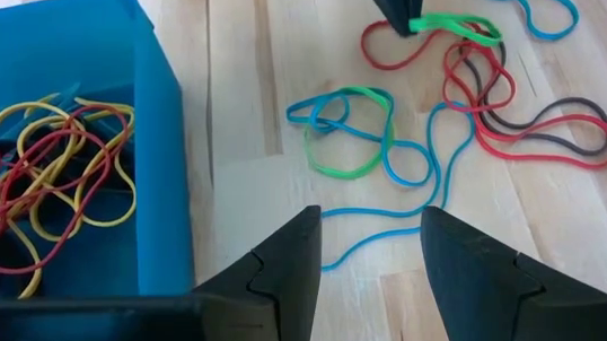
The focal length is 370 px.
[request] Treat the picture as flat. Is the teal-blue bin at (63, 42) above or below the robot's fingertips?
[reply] above
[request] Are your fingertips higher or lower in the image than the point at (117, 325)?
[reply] higher
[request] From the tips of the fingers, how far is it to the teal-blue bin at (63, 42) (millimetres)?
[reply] 211 mm
